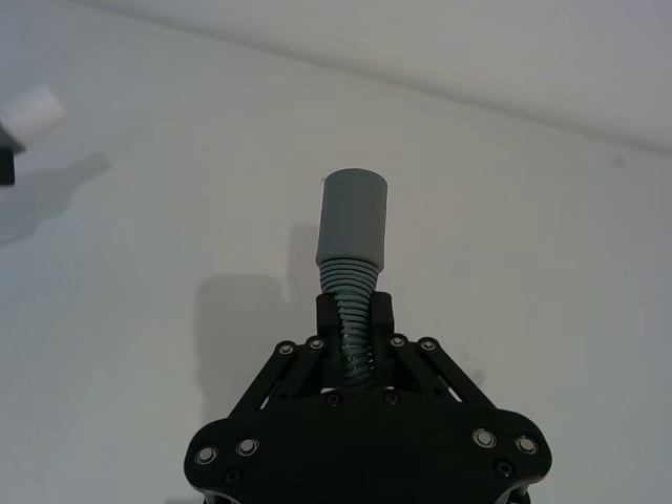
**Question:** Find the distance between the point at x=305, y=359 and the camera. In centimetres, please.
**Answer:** around 14.7cm

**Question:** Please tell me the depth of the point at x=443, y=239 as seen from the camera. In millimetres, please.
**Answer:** around 313mm

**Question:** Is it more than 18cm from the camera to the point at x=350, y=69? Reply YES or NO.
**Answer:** YES

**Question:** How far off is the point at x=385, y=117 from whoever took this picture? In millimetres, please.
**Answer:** around 377mm

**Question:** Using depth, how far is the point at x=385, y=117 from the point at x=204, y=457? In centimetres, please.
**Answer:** around 33.4cm

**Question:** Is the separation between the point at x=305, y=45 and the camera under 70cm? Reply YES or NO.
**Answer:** YES

